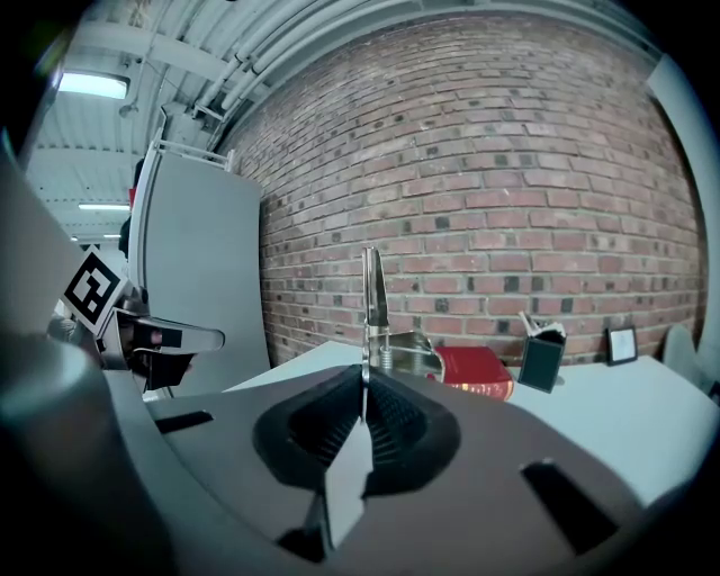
<question>distance from camera to the spot at <286, 244> (cm)?</question>
<answer>73.8</answer>
<question>Checking: how far is the spot at <375, 243> from my camera right now (cm)?</question>
<answer>53.4</answer>
<question>Point to the red book.</question>
<answer><478, 368></answer>
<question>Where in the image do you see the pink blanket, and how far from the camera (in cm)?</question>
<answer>Can't see any pink blanket.</answer>
